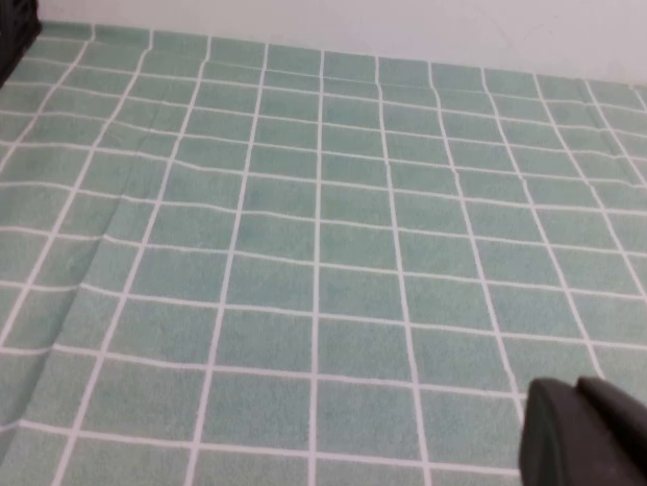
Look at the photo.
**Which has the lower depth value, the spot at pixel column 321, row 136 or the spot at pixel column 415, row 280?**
the spot at pixel column 415, row 280

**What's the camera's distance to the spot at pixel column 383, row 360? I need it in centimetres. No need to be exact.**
roughly 31 cm

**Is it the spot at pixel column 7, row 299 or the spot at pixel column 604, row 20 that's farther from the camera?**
the spot at pixel column 604, row 20

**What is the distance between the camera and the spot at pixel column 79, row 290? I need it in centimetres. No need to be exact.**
roughly 31 cm

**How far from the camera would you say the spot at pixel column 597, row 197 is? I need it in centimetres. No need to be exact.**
roughly 46 cm

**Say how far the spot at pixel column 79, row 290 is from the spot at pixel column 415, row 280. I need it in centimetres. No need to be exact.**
roughly 18 cm

